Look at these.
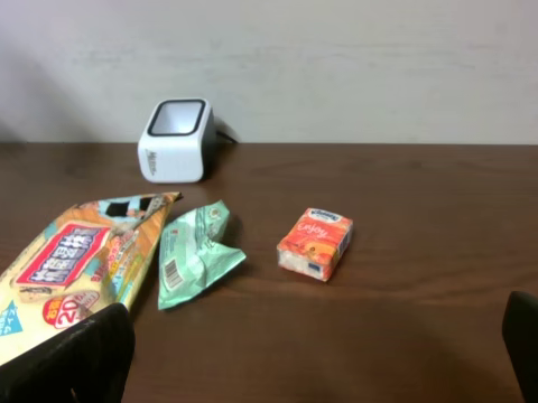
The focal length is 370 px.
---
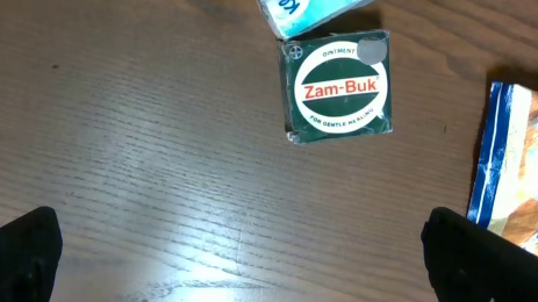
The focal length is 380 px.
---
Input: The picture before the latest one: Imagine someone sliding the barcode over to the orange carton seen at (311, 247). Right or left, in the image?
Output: right
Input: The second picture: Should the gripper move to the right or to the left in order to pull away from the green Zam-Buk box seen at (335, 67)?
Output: left
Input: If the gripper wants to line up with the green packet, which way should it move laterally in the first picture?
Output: left
